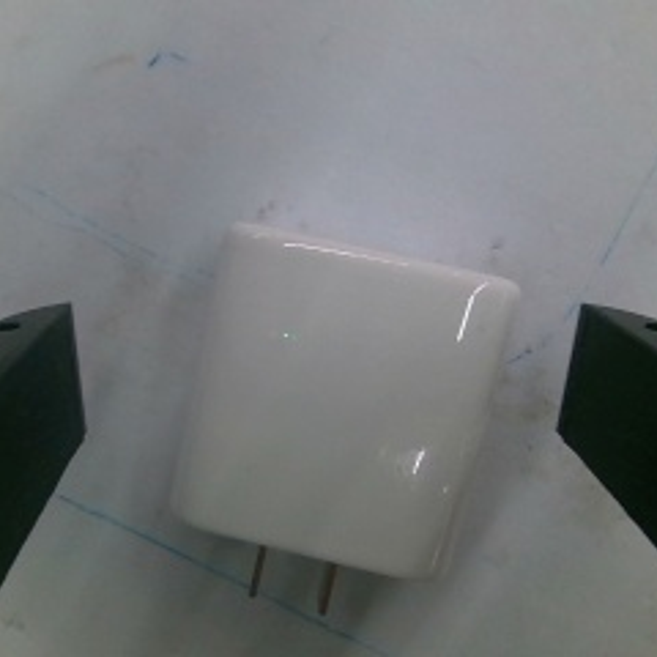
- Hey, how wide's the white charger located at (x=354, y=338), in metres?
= 0.045
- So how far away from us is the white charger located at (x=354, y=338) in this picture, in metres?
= 0.092
